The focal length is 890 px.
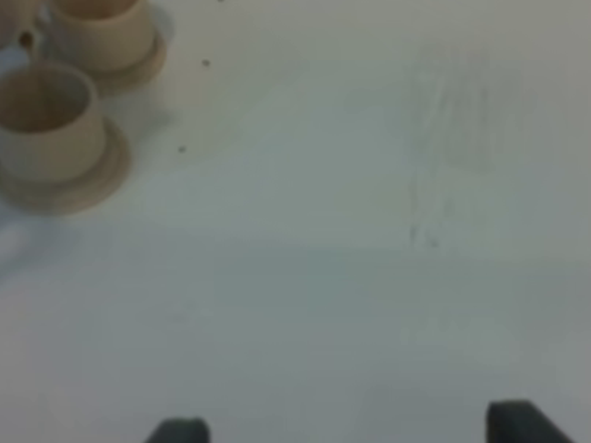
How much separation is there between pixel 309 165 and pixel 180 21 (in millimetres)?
143

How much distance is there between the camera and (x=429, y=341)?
0.424 m

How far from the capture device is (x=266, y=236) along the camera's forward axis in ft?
1.511

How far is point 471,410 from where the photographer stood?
40.2 cm

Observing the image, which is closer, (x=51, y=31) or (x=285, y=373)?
(x=285, y=373)

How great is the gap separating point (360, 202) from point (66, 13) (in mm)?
198

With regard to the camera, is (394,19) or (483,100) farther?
(394,19)

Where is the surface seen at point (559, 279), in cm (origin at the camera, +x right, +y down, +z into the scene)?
(13.3, 2.9, 44.8)

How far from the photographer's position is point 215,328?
426 mm

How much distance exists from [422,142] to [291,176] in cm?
7.8

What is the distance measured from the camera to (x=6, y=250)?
45.0cm

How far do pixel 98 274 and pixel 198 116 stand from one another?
0.118 meters

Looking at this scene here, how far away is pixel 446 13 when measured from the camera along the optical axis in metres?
0.574

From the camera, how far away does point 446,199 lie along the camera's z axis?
0.479m

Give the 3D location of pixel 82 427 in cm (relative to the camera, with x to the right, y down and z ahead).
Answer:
(-9.3, 9.0, 39.3)

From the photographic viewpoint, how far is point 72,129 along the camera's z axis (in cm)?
43.3

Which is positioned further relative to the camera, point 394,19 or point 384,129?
point 394,19

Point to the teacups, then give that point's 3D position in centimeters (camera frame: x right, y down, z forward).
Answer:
[43, 119], at (-13.1, -5.3, 46.9)
